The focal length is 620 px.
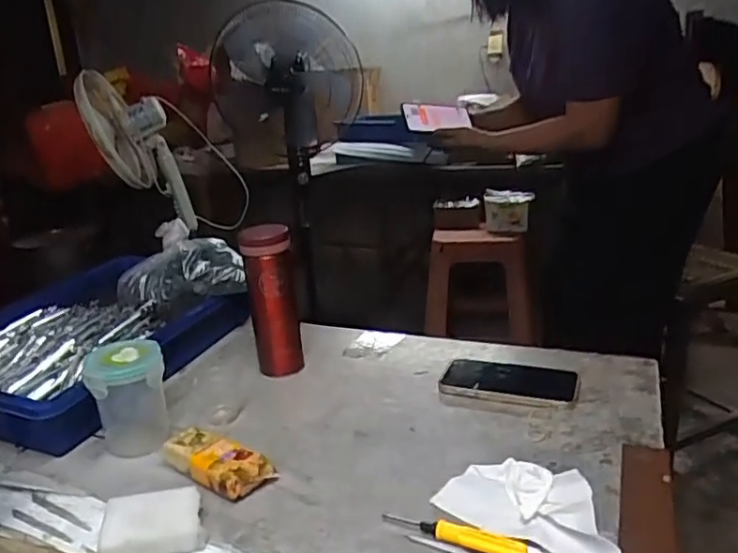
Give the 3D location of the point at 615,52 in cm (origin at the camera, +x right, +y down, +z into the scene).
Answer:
(40.6, -37.0, 105.2)

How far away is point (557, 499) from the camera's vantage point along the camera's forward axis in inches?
19.70

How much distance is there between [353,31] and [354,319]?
138.3 centimetres

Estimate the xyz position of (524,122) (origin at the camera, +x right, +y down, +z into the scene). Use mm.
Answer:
(289, -288, 1176)

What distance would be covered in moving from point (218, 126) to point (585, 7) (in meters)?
1.51

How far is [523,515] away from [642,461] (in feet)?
0.44

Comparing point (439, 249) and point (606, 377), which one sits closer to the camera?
point (606, 377)

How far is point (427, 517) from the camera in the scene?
51.2cm

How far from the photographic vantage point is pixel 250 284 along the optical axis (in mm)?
760

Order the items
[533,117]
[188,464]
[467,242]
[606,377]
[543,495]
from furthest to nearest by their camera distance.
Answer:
1. [467,242]
2. [533,117]
3. [606,377]
4. [188,464]
5. [543,495]

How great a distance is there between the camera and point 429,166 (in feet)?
6.04

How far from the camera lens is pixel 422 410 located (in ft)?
2.21

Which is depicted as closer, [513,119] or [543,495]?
[543,495]

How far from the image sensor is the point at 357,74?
1.90m

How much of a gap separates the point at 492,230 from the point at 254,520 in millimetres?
1355

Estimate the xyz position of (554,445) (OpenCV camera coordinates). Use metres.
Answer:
(0.174, 0.160, 0.596)

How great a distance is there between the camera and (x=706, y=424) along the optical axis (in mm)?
1586

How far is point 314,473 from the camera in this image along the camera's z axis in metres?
0.58

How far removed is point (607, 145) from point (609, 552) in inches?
36.47

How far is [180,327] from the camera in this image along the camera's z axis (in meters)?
0.78

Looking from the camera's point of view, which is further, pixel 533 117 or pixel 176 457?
pixel 533 117

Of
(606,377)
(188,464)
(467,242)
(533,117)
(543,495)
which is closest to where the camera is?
(543,495)

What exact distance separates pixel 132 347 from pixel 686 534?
43.20 inches
